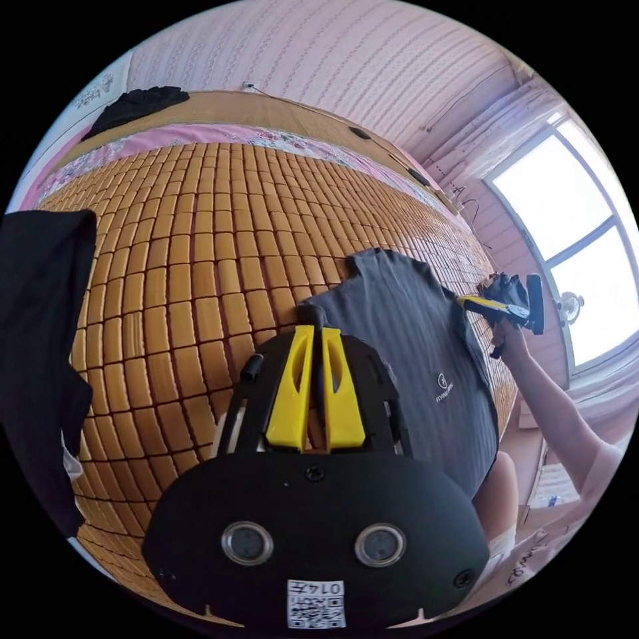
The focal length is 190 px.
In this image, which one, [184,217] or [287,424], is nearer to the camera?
[287,424]

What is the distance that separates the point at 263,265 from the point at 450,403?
0.39 metres

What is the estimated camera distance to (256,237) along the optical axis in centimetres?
22.6

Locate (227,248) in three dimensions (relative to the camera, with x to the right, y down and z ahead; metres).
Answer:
(-0.118, -0.094, 0.201)

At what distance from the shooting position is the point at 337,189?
370 millimetres

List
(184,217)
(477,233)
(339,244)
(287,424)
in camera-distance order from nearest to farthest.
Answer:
1. (287,424)
2. (184,217)
3. (339,244)
4. (477,233)

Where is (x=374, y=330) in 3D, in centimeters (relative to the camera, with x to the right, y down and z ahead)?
(7.1, 0.7, 25.7)

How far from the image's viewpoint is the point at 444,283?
446 millimetres

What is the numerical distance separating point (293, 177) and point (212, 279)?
11.84 inches

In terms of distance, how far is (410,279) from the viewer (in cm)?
35.2

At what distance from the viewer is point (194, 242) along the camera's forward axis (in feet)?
0.60

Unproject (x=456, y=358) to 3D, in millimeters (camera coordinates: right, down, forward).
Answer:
(293, 73, 347)

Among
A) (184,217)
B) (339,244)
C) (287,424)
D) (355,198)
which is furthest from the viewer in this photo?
(355,198)

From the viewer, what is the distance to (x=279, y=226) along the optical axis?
24.9cm

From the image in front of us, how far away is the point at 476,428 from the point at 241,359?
51.0 centimetres

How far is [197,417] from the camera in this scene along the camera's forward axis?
0.14m

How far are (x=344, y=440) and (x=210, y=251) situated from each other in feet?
0.76

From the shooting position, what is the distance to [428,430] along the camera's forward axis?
0.798 ft

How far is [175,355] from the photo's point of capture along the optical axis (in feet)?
0.47

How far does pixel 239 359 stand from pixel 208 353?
0.103 feet

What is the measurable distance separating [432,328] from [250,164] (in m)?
0.50

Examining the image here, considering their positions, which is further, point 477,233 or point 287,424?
point 477,233

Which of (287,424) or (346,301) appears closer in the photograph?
(287,424)
